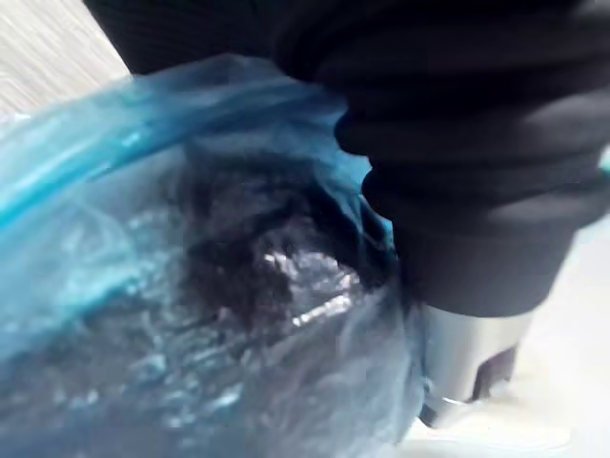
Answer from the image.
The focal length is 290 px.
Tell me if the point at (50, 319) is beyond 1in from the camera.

yes

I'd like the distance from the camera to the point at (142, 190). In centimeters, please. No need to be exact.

Close to 7cm.

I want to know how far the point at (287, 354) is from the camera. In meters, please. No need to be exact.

Looks like 0.07m.

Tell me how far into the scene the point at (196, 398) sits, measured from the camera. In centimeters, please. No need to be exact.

I'd say 7cm.

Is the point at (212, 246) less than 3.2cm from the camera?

no

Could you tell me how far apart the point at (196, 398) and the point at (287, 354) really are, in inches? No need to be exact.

It comes to 1in.

